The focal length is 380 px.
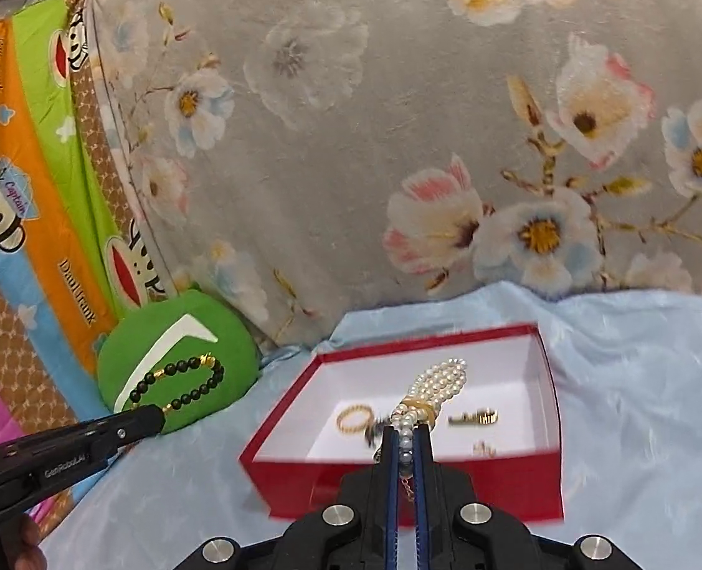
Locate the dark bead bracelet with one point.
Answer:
[179,383]

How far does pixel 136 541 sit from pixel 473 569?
0.55 meters

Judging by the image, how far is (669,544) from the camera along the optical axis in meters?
0.18

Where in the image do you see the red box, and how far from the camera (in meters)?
[279, 467], 0.348 meters

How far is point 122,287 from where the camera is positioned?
78.7 cm

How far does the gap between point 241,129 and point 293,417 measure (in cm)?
48.1

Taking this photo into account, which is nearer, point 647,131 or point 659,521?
point 659,521

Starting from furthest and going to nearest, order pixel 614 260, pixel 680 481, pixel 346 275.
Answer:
1. pixel 346 275
2. pixel 614 260
3. pixel 680 481

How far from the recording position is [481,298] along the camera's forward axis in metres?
0.63

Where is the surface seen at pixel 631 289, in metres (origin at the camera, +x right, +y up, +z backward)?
(0.473, 0.008, -0.535)

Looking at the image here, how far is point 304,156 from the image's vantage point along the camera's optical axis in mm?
617

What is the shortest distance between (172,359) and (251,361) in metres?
0.17

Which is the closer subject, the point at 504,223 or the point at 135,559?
the point at 135,559

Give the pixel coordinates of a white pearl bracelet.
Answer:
(436, 386)

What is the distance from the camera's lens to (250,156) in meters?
0.64

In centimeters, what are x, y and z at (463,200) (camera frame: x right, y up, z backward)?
(16.9, 13.5, -57.3)

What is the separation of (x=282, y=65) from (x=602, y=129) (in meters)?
0.49

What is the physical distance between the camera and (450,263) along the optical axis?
0.64 meters

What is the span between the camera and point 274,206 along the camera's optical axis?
679 mm

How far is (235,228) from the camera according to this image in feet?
2.37
